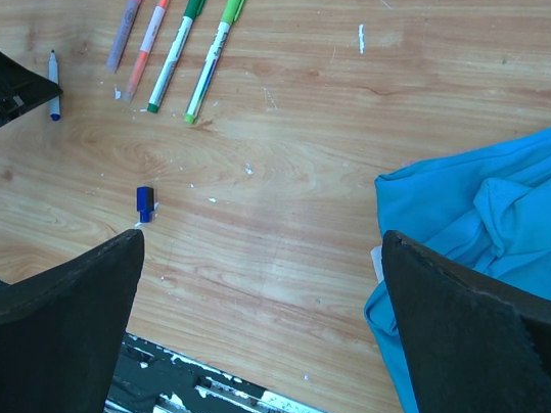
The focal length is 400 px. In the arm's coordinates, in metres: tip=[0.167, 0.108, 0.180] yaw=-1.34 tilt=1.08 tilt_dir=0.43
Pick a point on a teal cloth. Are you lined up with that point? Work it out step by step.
Teal cloth: pixel (505, 209)
Where the gripper would land if lowered vertically: (335, 247)
Offset right in the picture ≈ 0.112 m
Offset up in the picture ≈ 0.021 m
Picture right, in the arm's axes = (cos(yaw), sin(yaw)) = (cos(-1.34), sin(-1.34)) = (0.229, -0.973)
Picture up, in the arm's axes = (-sin(yaw), cos(yaw)) = (0.973, 0.229)
Move = offset right * picture right + offset up * picture up = 0.112 * (0.229, -0.973) + 0.021 * (0.973, 0.229) = (0.046, -0.104) m
Goal = tip + move = (0.167, 0.108) + (0.046, -0.104) = (0.213, 0.004) m
Length of the move = sqrt(0.046^2 + (-0.104)^2) = 0.114 m
Lined up (within 0.02 m)? 0.114 >= 0.02, so no
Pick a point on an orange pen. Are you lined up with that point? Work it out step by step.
Orange pen: pixel (155, 23)
Where the gripper would land if lowered vertically: (335, 247)
Offset right in the picture ≈ -0.174 m
Offset up in the picture ≈ 0.227 m
Picture right, in the arm's axes = (cos(yaw), sin(yaw)) = (cos(-1.34), sin(-1.34)) = (0.229, -0.973)
Picture up, in the arm's axes = (-sin(yaw), cos(yaw)) = (0.973, 0.229)
Move = offset right * picture right + offset up * picture up = -0.174 * (0.229, -0.973) + 0.227 * (0.973, 0.229) = (0.181, 0.221) m
Goal = tip + move = (0.167, 0.108) + (0.181, 0.221) = (0.348, 0.329) m
Length of the move = sqrt(0.181^2 + 0.221^2) = 0.286 m
Lined up (within 0.02 m)? 0.286 >= 0.02, so no
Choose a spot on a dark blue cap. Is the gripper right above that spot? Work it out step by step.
Dark blue cap: pixel (143, 193)
Where the gripper would land if lowered vertically: (335, 247)
Offset right in the picture ≈ -0.176 m
Offset up in the picture ≈ 0.052 m
Picture right, in the arm's axes = (cos(yaw), sin(yaw)) = (cos(-1.34), sin(-1.34)) = (0.229, -0.973)
Picture up, in the arm's axes = (-sin(yaw), cos(yaw)) = (0.973, 0.229)
Move = offset right * picture right + offset up * picture up = -0.176 * (0.229, -0.973) + 0.052 * (0.973, 0.229) = (0.010, 0.183) m
Goal = tip + move = (0.167, 0.108) + (0.010, 0.183) = (0.177, 0.291) m
Length of the move = sqrt(0.010^2 + 0.183^2) = 0.183 m
Lined up (within 0.02 m)? 0.183 >= 0.02, so no
